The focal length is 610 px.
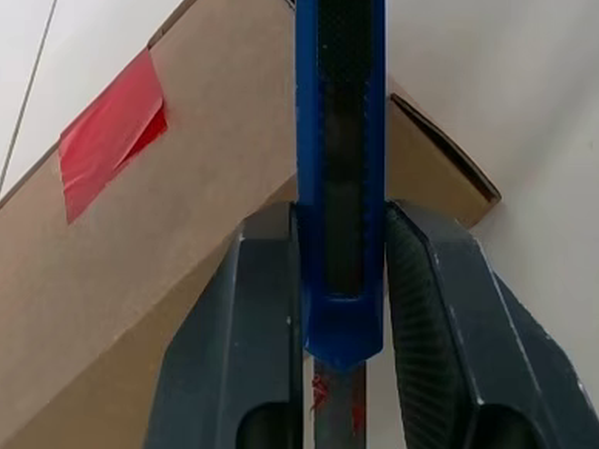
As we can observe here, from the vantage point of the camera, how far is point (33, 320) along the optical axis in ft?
0.484

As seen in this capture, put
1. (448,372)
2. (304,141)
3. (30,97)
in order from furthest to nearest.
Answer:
(30,97)
(304,141)
(448,372)

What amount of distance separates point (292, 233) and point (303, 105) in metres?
0.021

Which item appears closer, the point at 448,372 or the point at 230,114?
the point at 448,372

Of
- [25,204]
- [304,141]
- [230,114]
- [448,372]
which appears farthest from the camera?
[25,204]

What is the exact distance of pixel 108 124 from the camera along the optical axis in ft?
0.556

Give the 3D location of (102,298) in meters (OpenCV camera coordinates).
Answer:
(-0.043, 0.016, 0.133)

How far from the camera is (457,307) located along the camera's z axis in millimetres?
67

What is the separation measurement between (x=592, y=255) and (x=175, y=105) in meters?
0.101

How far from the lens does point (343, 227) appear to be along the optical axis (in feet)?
0.309

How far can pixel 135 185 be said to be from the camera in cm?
14.5

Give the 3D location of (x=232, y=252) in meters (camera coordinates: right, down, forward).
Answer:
(-0.009, 0.003, 0.079)

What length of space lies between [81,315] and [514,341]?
100mm

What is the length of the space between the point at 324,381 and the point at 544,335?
47 millimetres

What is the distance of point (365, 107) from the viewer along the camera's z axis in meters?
0.090

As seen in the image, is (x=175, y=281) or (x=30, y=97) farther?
(x=30, y=97)

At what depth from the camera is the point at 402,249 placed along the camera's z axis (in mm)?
86

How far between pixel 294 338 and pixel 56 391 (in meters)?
0.084

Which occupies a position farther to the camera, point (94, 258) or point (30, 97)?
point (30, 97)

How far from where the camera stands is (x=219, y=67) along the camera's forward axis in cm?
14.2

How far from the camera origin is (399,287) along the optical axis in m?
0.087

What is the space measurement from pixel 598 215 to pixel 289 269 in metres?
0.084

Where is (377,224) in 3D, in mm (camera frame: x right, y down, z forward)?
(12, 0, 95)
